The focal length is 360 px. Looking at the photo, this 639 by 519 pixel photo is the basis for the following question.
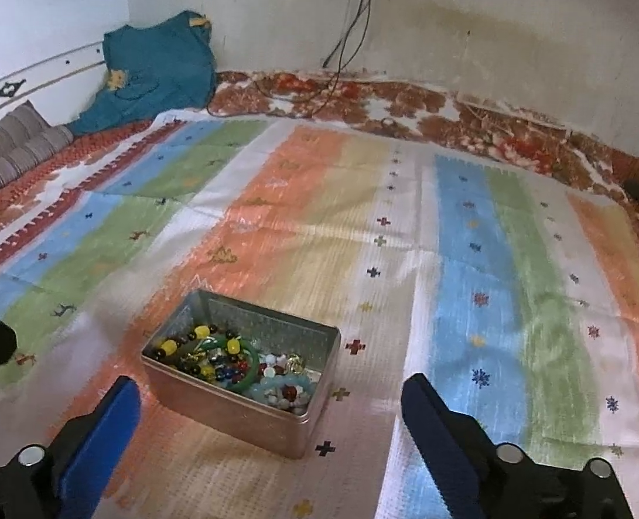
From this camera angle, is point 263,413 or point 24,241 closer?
point 263,413

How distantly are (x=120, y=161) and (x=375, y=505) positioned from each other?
76.4cm

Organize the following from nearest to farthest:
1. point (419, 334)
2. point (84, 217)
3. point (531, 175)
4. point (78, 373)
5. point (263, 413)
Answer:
point (263, 413) → point (78, 373) → point (419, 334) → point (84, 217) → point (531, 175)

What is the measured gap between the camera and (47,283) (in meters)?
0.374

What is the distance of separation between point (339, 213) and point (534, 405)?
369mm

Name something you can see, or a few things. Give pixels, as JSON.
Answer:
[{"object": "green bangle", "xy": [252, 366]}]

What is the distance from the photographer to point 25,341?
0.298 metres

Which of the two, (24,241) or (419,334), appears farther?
(24,241)

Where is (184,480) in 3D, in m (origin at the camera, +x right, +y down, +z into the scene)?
(-0.099, 0.166, 0.220)

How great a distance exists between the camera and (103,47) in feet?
3.185

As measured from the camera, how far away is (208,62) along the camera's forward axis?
104.1 cm

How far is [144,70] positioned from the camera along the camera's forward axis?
92.9 centimetres

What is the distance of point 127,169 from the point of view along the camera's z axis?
0.638 metres

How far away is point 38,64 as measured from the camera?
749 mm

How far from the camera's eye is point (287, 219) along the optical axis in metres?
0.515

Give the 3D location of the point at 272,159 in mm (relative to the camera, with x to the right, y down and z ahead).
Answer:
(-85, -190, 661)

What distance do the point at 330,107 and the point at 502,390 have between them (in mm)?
815

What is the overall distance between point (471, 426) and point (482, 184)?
2.228ft
